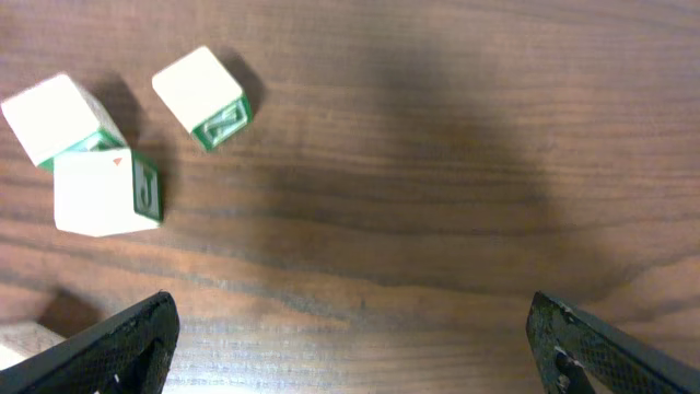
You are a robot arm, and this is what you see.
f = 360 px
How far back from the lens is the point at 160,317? 8.6 cm
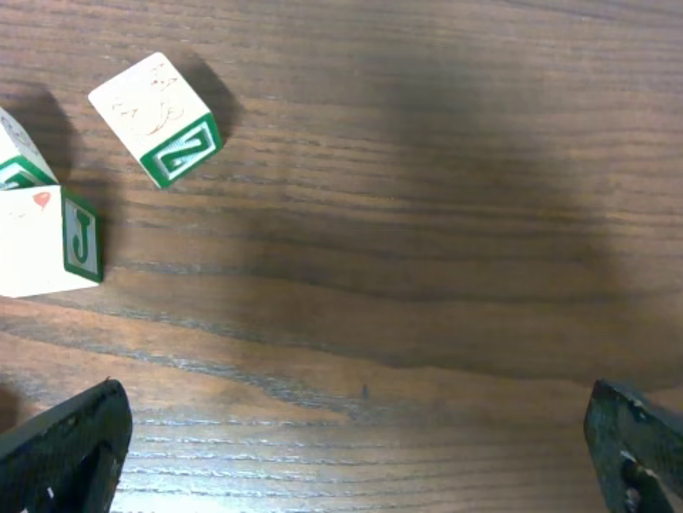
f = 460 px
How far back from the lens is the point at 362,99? 20.5 cm
